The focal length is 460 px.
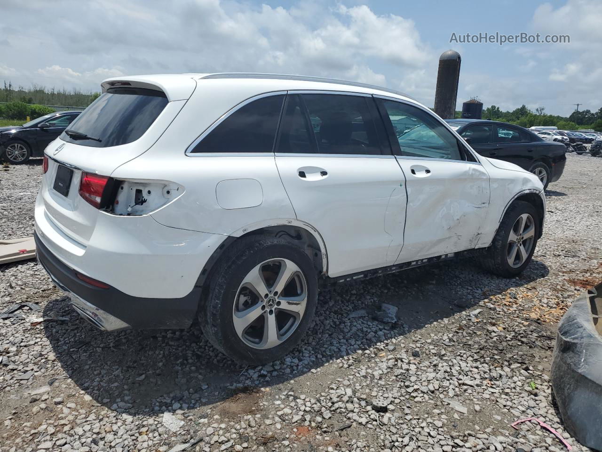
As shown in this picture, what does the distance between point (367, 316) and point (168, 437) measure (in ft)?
6.60

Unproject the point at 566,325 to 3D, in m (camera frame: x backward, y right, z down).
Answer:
(-2.90, 1.68, 0.63)

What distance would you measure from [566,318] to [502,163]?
2.19m

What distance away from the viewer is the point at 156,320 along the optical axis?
2.68m

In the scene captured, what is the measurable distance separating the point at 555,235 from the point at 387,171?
486 cm

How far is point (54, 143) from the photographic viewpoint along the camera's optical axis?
334cm

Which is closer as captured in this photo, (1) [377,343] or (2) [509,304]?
(1) [377,343]

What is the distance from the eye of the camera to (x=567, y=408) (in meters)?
2.64

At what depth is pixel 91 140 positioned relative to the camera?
2.91 metres

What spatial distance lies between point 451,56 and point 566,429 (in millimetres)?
17529

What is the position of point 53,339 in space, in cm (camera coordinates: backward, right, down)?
(-333, -180, 83)

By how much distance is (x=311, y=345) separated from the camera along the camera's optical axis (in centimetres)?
344

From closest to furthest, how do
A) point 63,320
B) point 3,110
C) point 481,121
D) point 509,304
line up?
1. point 63,320
2. point 509,304
3. point 481,121
4. point 3,110

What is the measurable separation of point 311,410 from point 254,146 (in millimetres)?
1661

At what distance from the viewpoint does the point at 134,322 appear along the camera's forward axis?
263 cm

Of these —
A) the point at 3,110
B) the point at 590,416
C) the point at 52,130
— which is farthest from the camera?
the point at 3,110

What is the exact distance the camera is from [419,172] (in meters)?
3.72

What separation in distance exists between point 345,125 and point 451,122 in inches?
261

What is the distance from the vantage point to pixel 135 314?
261cm

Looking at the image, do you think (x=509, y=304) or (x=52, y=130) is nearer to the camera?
(x=509, y=304)

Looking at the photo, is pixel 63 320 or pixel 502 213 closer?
pixel 63 320

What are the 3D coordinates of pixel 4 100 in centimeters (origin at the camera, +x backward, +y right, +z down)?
(-4041, -2616, -1106)

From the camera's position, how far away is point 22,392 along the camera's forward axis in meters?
2.76
